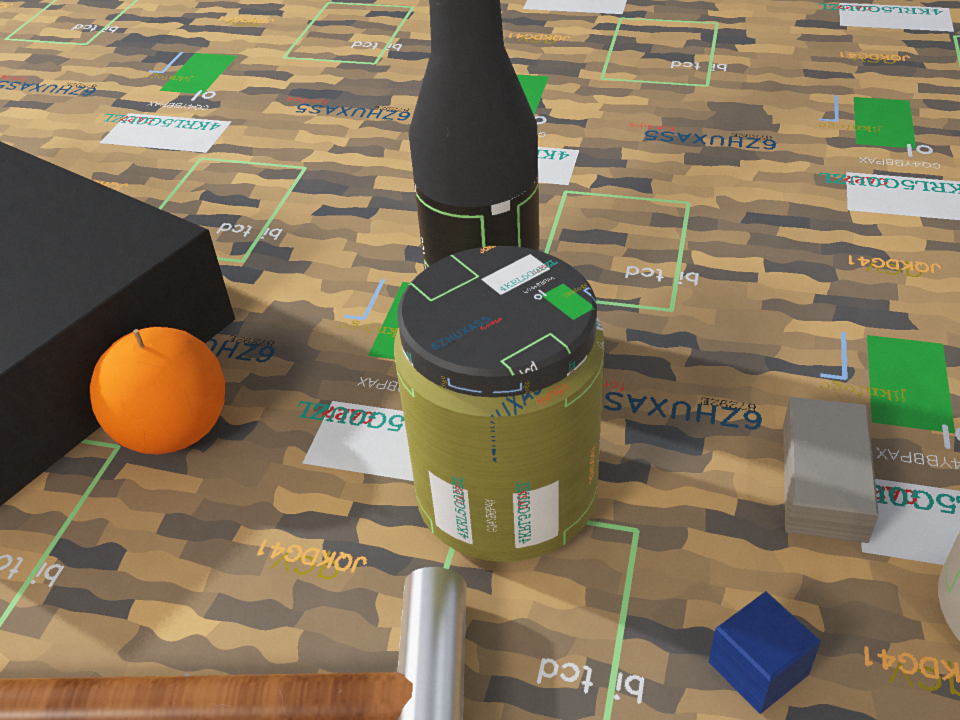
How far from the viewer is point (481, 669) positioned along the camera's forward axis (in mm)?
407

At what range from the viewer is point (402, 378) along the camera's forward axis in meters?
0.393

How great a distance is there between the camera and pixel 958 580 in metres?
0.392

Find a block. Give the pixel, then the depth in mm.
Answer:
(829,470), 446 mm

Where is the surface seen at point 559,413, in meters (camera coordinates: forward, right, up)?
(0.382, 0.031, -0.021)

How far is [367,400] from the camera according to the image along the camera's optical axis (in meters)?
0.525

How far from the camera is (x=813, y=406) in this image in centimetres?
47.5

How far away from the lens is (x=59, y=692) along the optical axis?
1.253 ft

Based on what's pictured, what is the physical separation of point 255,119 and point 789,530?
509 mm

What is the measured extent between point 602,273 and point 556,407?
0.754ft

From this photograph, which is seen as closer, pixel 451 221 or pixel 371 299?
pixel 451 221

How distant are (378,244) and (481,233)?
0.588 feet

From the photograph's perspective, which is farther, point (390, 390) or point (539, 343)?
point (390, 390)

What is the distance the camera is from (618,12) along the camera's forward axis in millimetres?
854

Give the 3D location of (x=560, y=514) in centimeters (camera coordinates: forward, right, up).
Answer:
(42.6, 3.5, -6.7)

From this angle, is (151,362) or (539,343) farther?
(151,362)

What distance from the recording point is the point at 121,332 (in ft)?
1.670

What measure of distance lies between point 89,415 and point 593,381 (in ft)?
0.907
